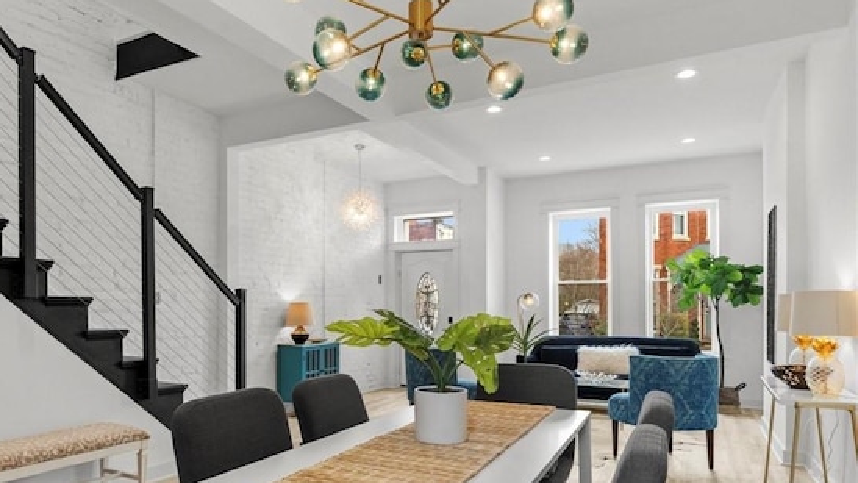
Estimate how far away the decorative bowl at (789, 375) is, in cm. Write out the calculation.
Edges: (770, 372), (806, 372)
Real size ≈ 19.3 cm
Size in pixels = 806 − 770 = 36 px
Focal length ≈ 570 px
Depth = focal length × real size / size in pixels = 570 × 19.3 / 36 = 305.6 cm
